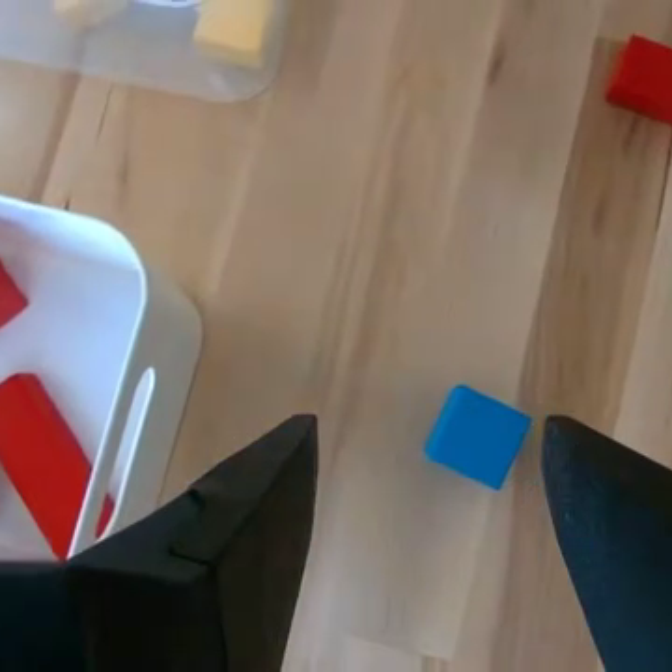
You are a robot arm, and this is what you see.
A gripper closing on the small blue cube at (478, 435) needs an opening of about 31mm.
The small blue cube at (478, 435) lies at roughly 226mm from the camera.
